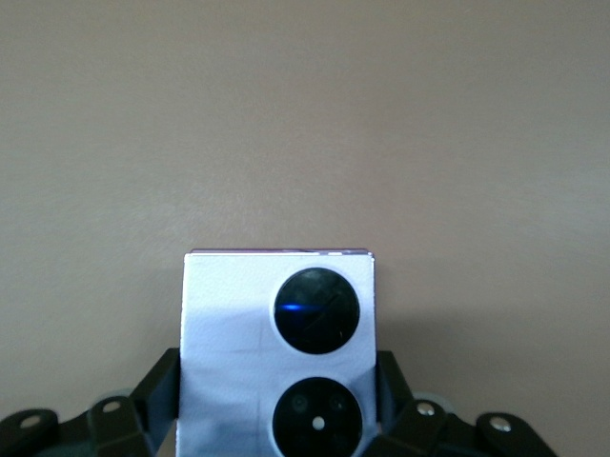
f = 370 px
Give the depth of point column 525, row 226 relative to the camera.
7.8 inches

Compute the depth of point column 47, row 366 in camera coordinates.
6.8 inches

How far does point column 421, row 204 lie from the point of view of this shot?
7.7 inches

At what distance from the camera does point column 71, row 221 appear?
7.2 inches

Looking at this photo, what's the depth of point column 91, row 335?
7.0 inches

Please compute the straight-line distance between point column 525, row 226 and point column 71, row 221.
9.4 inches

From the camera, how far is point column 103, row 107?
7.6 inches

